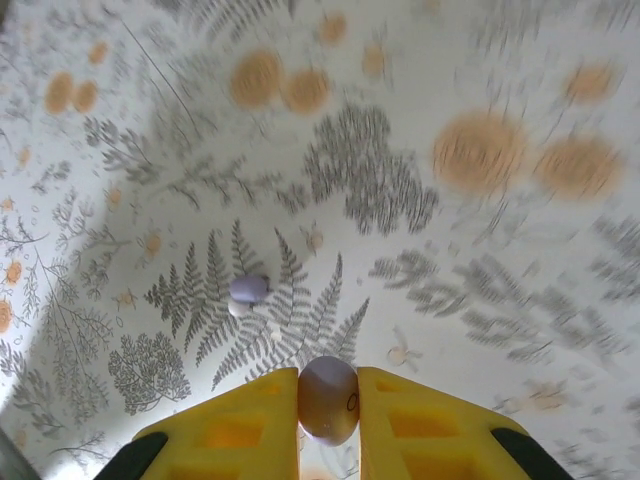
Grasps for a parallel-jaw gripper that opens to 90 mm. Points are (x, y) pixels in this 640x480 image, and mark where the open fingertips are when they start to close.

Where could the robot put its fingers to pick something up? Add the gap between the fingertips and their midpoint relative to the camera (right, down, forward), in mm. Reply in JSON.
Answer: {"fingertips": [[234, 267], [265, 321]], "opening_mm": 39, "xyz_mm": [-42, 31, 226]}

